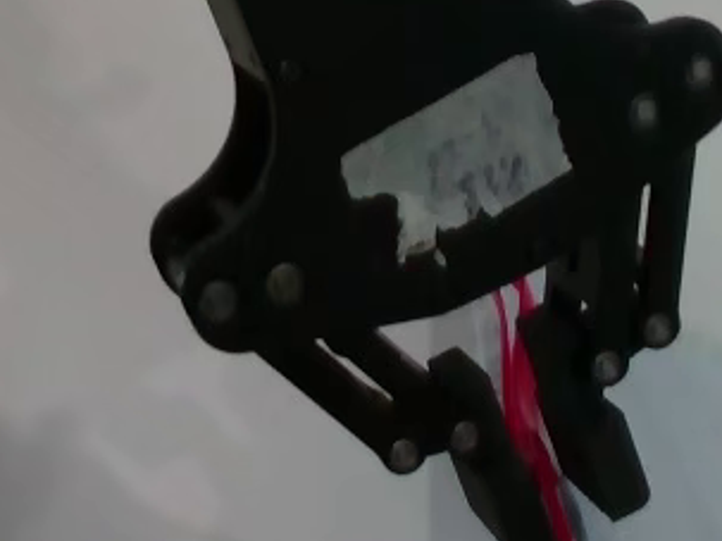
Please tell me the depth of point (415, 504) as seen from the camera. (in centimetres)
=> 37.8 cm from the camera.
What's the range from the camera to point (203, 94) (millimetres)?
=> It's 459 mm away.
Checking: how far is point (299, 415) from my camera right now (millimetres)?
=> 386 mm, roughly.
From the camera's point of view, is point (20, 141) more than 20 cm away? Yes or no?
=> yes
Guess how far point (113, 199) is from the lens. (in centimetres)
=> The camera is 41.8 cm from point (113, 199).
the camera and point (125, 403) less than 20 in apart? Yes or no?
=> yes
